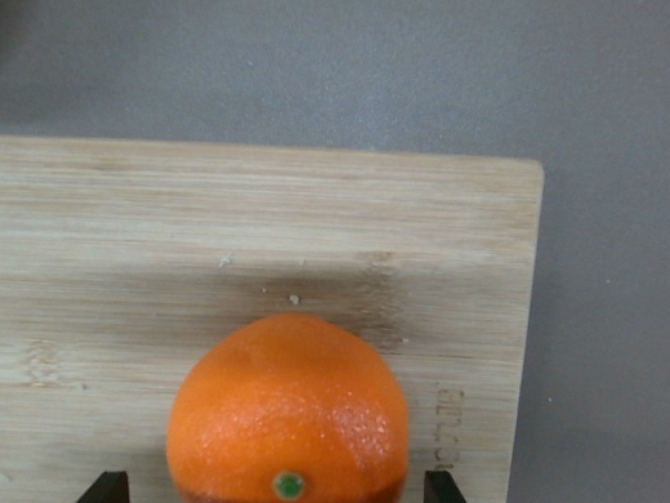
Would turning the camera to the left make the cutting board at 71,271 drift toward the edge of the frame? No.
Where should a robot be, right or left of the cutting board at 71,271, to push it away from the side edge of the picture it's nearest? Left.
